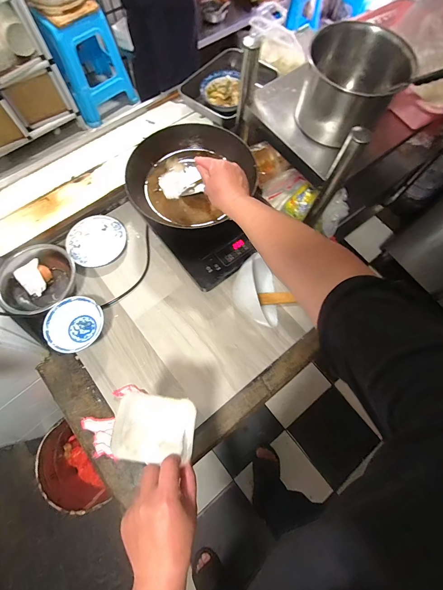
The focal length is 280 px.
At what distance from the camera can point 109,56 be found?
1.59 meters

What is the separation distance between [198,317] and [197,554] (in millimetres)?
1001

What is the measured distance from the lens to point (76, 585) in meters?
1.02

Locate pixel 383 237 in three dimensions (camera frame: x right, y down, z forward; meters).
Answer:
(0.902, -0.322, 1.586)

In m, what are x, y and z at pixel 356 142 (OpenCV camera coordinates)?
(0.250, -0.282, 0.526)

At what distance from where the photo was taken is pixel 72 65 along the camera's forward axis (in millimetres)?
1459

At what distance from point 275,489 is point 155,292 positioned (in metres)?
0.98

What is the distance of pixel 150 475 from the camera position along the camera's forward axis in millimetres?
349

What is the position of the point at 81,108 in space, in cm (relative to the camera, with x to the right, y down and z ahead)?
(-78.8, -104.7, 159.6)

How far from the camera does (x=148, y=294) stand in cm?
71.8

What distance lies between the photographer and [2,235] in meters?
0.69

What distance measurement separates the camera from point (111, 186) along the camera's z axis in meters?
0.73

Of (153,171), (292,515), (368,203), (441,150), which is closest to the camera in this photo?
(153,171)

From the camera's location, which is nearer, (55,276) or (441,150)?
(55,276)

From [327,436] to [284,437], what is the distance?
187 millimetres

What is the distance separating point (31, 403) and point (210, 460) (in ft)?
2.42

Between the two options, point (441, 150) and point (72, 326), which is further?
point (441, 150)

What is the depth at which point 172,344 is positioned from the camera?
0.67 meters

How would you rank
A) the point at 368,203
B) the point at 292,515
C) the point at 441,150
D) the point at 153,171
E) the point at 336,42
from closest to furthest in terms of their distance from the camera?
the point at 336,42 → the point at 153,171 → the point at 292,515 → the point at 441,150 → the point at 368,203

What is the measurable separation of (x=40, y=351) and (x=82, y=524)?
2.914 feet

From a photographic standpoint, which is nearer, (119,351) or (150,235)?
(119,351)

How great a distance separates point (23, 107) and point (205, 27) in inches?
46.88

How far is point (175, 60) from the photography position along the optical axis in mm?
1077
